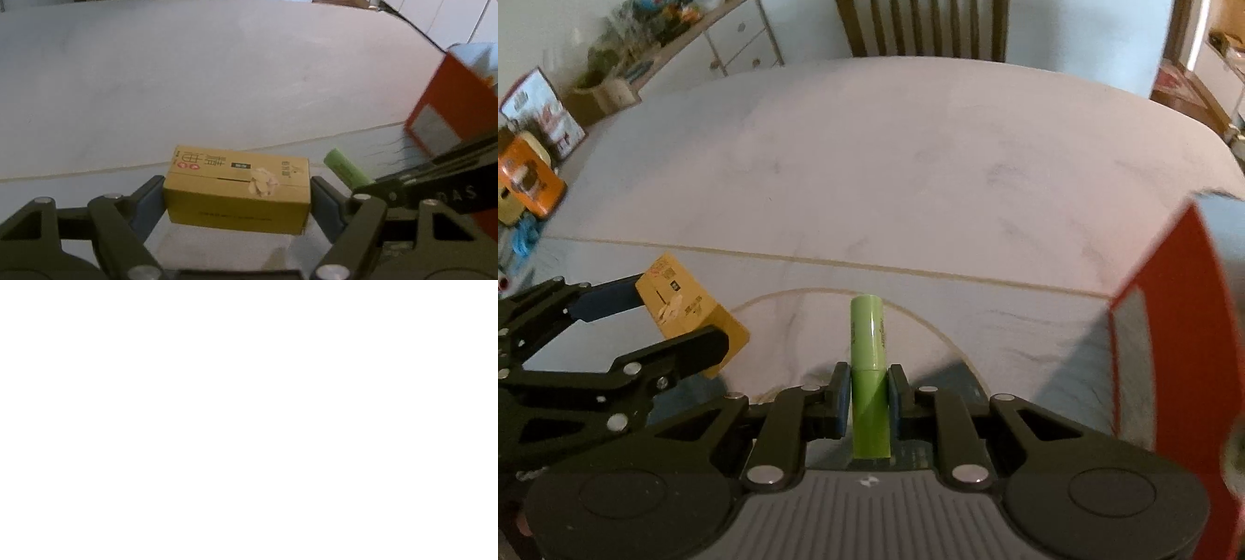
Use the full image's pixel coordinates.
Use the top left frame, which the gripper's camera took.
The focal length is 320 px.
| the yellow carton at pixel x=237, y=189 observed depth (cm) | 12.1 |
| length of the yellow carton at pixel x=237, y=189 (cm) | 5.8 |
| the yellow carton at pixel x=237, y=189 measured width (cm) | 3.3 |
